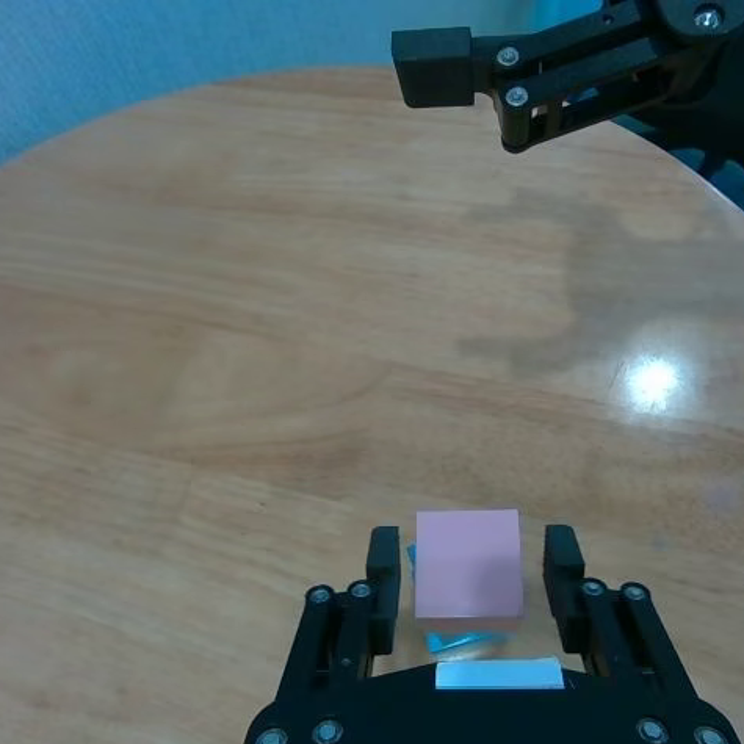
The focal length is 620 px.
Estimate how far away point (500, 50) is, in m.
0.135
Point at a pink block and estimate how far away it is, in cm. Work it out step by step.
Position in the image: (467, 583)
Endpoints: (418, 573), (521, 570)
Size in the image = √((521 - 418)² + (573 - 570)²) = 103 px
Real size ≈ 2.8 cm
Distance from the camera = focal length × real size / size in the image = 620 × 2.8 / 103 = 16.9 cm
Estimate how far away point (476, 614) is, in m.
0.163
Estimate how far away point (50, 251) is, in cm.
36.7
